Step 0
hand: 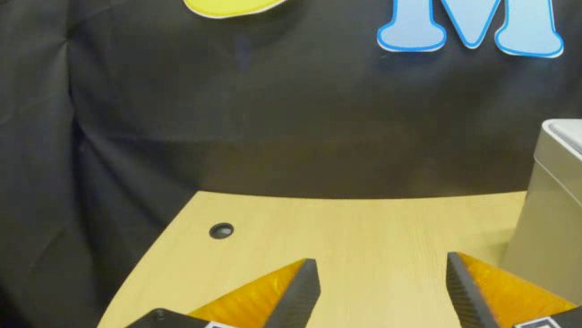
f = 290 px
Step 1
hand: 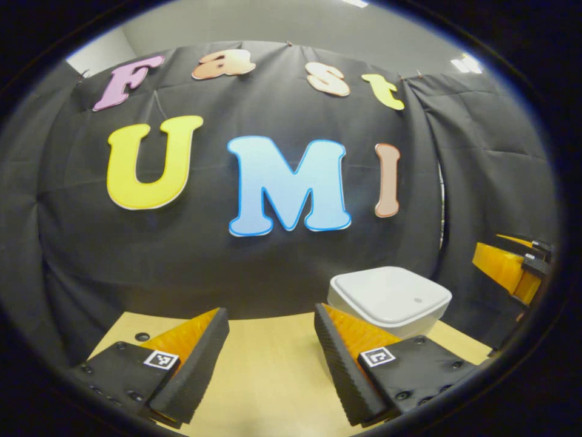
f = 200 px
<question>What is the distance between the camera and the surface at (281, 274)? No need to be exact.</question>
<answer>595mm</answer>
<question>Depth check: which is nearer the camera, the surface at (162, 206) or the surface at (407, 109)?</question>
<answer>the surface at (162, 206)</answer>
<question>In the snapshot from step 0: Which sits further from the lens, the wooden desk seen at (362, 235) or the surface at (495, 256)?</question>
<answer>the wooden desk seen at (362, 235)</answer>
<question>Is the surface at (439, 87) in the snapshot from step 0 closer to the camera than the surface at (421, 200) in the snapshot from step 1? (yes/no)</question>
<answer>yes</answer>
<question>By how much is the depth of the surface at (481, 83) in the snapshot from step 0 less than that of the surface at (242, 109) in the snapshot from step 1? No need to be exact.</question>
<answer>102mm</answer>
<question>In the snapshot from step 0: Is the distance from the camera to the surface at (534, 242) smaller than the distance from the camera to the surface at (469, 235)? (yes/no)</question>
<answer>yes</answer>
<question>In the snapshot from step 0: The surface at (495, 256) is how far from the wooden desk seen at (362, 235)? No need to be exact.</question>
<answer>259mm</answer>
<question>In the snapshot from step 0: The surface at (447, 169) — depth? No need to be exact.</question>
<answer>534mm</answer>
